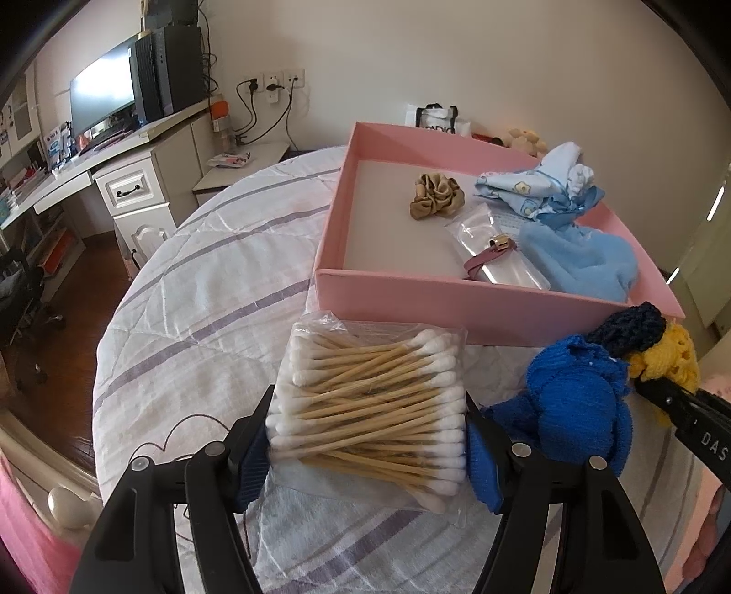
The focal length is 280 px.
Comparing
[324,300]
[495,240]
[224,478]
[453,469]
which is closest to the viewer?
[224,478]

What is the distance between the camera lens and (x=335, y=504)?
0.11 metres

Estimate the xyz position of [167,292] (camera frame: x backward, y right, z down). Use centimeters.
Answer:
(-17.2, -14.6, -2.2)

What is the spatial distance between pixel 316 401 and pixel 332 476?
0.096ft

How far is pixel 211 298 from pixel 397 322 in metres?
0.12

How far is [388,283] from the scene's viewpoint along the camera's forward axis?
12.7 centimetres

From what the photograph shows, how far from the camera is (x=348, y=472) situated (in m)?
0.09

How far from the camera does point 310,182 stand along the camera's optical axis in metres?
0.28

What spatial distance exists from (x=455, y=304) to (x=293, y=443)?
96 millimetres

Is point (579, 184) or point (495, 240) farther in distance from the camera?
point (579, 184)

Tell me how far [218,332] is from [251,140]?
4.365ft

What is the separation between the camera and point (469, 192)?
0.937 ft

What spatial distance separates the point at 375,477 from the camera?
0.09 meters

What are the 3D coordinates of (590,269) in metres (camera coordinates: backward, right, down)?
(-0.170, 0.172, -0.041)

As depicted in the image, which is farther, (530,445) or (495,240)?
(495,240)

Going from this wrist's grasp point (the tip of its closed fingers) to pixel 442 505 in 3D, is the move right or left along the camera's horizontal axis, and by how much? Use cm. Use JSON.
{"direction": "right", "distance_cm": 2.7}

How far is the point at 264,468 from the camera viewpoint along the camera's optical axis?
8.4cm

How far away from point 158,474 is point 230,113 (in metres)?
1.43

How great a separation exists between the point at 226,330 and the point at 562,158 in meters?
0.33

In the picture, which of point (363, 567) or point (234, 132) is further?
point (234, 132)

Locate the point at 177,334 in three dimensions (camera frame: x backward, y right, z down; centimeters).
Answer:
(-15.2, -11.9, 0.7)

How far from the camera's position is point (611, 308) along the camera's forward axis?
131mm

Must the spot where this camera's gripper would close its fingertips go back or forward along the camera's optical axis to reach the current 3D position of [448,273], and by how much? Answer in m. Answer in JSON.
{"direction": "forward", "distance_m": 0.071}

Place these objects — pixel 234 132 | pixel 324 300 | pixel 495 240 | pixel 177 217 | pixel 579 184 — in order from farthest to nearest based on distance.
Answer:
pixel 234 132
pixel 177 217
pixel 579 184
pixel 495 240
pixel 324 300

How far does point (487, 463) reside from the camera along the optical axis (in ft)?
0.24

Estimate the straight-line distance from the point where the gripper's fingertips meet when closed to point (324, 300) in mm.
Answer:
51

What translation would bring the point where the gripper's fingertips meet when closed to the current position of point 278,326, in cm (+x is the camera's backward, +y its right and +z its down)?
(-3.2, -5.2, -3.3)
